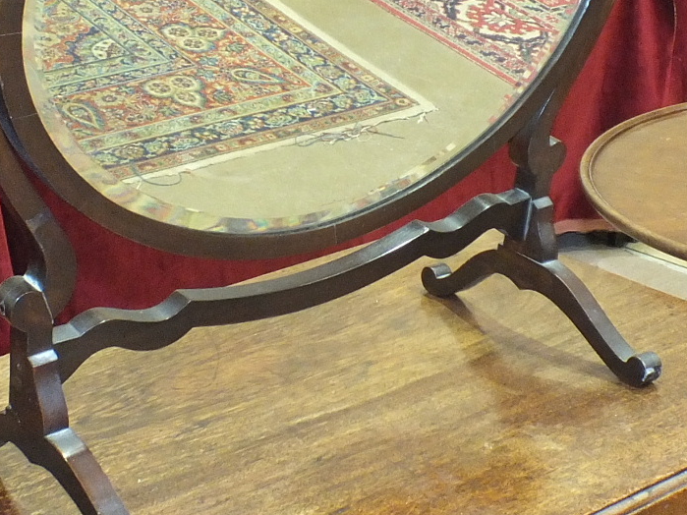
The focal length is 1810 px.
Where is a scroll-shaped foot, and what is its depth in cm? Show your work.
Pixel: (558, 296)
Edge pixels: (438, 263), (660, 362)
Size in pixels = sqrt((660 - 438)^2 + (362 - 263)^2) = 243 px
Actual size: about 18.3 cm
Depth = focal length * actual size / size in pixels = 1810 * 18.3 / 243 = 136.3 cm
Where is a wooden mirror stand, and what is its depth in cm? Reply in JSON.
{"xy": [298, 287], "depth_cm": 125.4}
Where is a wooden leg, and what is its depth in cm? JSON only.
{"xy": [61, 446], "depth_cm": 116.9}
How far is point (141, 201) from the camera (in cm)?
116.6
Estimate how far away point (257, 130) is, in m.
1.19
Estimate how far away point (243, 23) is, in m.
1.16
